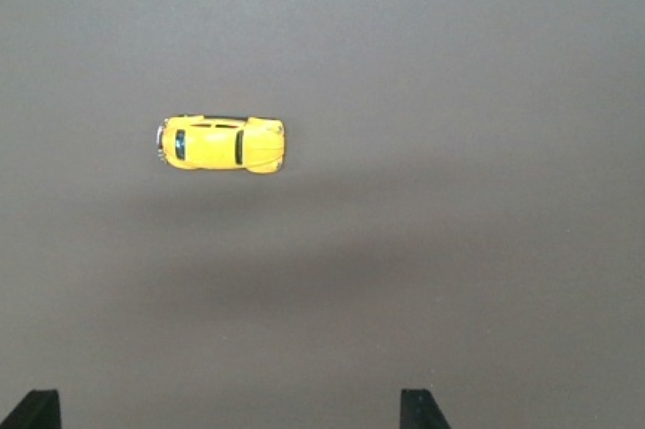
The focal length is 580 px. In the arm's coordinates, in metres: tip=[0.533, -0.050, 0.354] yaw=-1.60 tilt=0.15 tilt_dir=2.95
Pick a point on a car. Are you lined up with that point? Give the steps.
Car: pixel (222, 143)
Spot straight below the gripper: (266, 164)
Offset right in the image ≈ -0.036 m
Offset up in the image ≈ 0.021 m
Image right, in the arm's axes = (cos(yaw), sin(yaw)) = (cos(-1.60), sin(-1.60)) = (-0.029, -1.000)
Image up, in the arm's axes = (-sin(yaw), cos(yaw)) = (1.000, -0.029)
Move = offset right × image right + offset up × image up = -0.036 × (-0.029, -1.000) + 0.021 × (1.000, -0.029) = (0.022, 0.035) m
New position = tip + move = (0.533, -0.050) + (0.022, 0.035) = (0.555, -0.015) m
Length of the move = √(0.022² + 0.035²) = 0.041 m
Lined up (within 0.02 m)? 0.041 ≥ 0.02, so no
